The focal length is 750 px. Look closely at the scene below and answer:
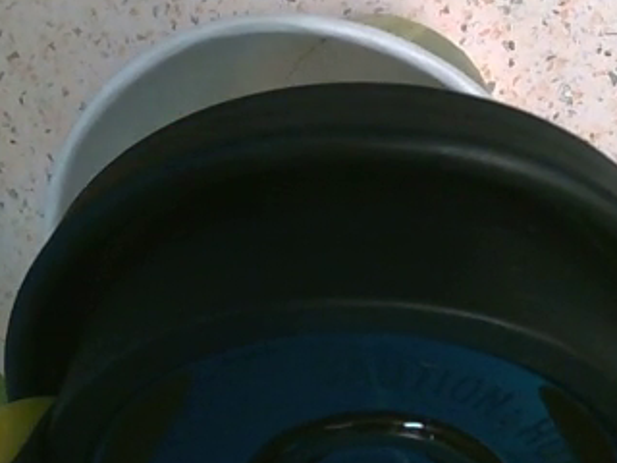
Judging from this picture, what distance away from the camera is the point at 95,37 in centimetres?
23.2

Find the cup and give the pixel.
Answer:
(214, 66)

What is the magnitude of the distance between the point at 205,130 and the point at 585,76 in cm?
15.4

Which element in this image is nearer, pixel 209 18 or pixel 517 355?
pixel 517 355

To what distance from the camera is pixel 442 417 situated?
77 mm

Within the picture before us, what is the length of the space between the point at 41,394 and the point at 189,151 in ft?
0.136

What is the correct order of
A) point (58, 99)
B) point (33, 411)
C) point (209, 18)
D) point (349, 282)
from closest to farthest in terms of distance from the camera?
point (349, 282) → point (33, 411) → point (209, 18) → point (58, 99)

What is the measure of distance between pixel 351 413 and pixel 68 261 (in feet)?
0.117

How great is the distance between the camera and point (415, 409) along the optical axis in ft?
0.250

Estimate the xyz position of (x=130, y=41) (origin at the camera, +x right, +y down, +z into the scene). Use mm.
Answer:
(-55, -58, 230)

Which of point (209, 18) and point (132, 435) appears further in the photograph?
point (209, 18)

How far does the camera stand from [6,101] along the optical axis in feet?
0.812

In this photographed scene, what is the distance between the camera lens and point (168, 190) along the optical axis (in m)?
0.080

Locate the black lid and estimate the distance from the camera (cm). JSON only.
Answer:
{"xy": [369, 346], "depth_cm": 7.1}

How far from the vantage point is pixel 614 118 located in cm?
20.5

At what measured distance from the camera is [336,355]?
0.237ft

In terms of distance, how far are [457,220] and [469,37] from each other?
14.5 centimetres

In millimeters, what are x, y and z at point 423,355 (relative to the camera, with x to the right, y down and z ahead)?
(11, 12, 71)

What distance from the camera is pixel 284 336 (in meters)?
0.069
